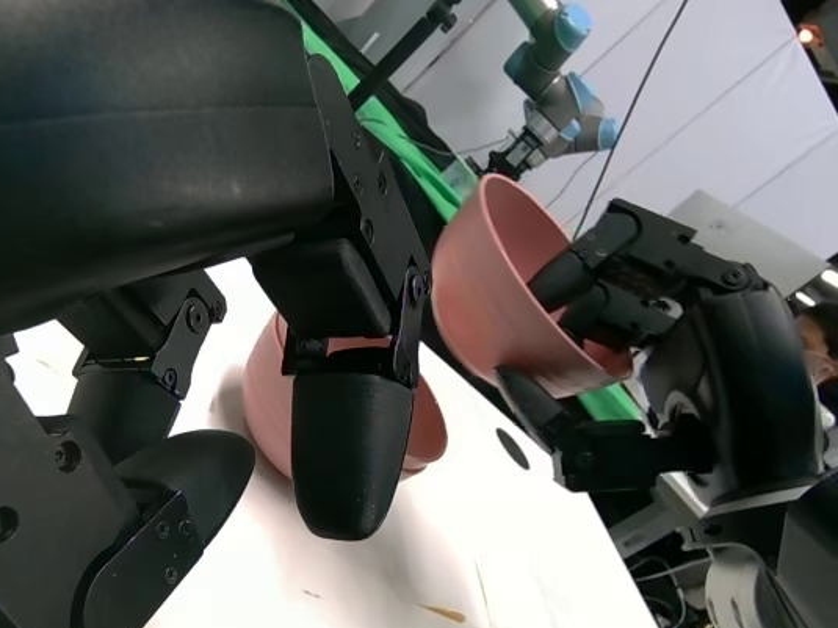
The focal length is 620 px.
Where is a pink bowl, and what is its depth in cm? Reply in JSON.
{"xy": [487, 265], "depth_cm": 26.9}
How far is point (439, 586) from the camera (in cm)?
38.9
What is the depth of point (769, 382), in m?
0.232
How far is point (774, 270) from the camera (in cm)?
156.0
